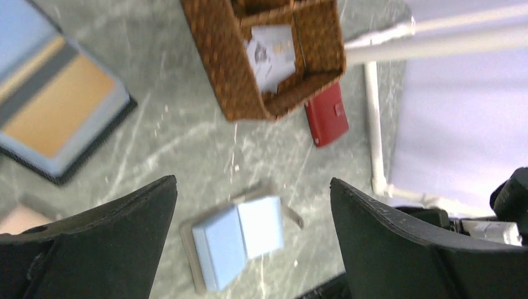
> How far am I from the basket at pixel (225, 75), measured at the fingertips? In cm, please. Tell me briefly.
Distance is 19.0 centimeters.
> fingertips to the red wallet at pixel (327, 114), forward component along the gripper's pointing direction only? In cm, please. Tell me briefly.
26.7 centimeters in the pointing direction.
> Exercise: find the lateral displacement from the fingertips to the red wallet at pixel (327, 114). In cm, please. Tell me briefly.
Maybe 11.5 centimeters to the right.
